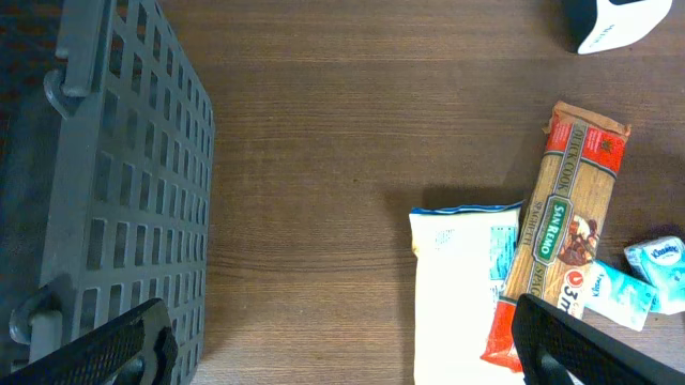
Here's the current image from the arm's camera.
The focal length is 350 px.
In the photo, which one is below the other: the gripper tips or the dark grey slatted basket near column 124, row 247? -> the gripper tips
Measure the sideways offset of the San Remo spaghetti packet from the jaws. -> 9.3 inches right
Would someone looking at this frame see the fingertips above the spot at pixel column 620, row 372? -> yes
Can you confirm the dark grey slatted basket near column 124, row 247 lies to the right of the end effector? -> no
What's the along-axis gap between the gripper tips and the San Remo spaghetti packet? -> 9.8 inches
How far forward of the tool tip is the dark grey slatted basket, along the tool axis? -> 3.8 inches
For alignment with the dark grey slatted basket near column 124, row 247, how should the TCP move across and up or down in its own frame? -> 5.1 inches left / 1.8 inches down
